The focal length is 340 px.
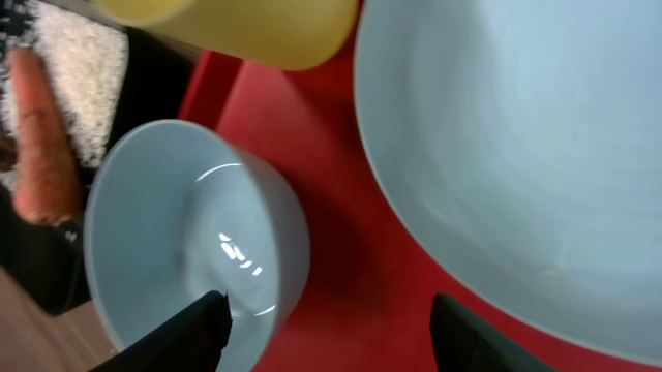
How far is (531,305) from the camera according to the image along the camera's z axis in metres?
0.115

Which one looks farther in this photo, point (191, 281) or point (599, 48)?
point (191, 281)

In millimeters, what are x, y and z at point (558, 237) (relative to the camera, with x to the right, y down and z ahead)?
(84, 19, 122)

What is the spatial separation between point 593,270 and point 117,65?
285mm

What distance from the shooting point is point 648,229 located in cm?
11.1

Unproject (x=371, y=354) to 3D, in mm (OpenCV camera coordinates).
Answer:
(21, 79, 156)

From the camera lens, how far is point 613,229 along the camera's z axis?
0.114m

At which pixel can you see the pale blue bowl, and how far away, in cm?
[197, 238], 20.2 cm

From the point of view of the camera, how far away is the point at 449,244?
5.04 inches

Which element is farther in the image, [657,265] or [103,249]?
[103,249]

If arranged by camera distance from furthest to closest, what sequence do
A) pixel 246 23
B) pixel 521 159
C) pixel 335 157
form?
pixel 335 157 → pixel 521 159 → pixel 246 23

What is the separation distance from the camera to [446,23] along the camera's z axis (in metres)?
0.136

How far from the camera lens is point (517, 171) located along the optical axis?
126 mm

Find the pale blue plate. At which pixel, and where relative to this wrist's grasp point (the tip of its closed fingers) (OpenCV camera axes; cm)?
[517, 155], offset (7.2, -4.6, 3.1)

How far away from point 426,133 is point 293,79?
0.241 ft

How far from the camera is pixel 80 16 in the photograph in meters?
0.244

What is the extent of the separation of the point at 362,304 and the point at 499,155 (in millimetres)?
88

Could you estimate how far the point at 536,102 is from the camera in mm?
123

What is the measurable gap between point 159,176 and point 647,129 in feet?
0.683
